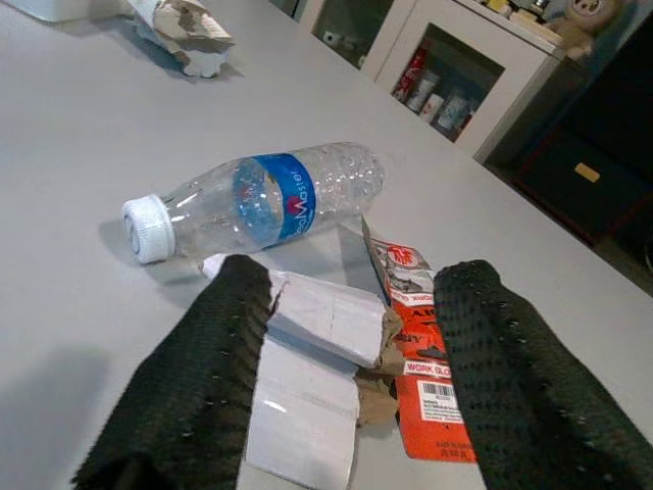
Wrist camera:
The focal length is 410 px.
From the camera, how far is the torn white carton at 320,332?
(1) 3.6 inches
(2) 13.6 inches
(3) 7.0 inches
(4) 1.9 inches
3

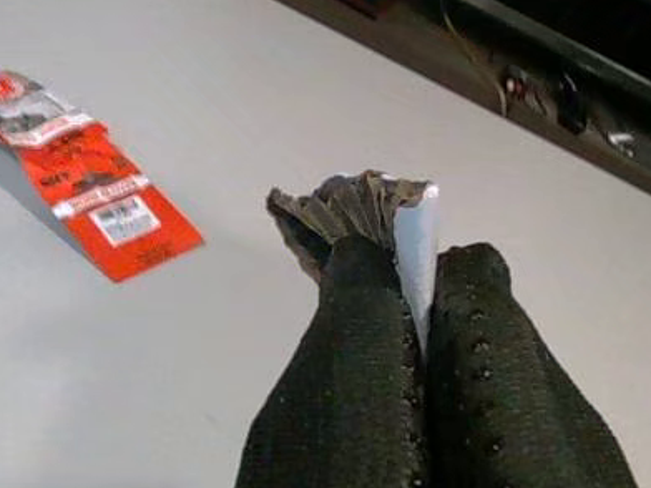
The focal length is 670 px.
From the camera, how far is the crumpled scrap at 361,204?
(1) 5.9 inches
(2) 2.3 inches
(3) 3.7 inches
3

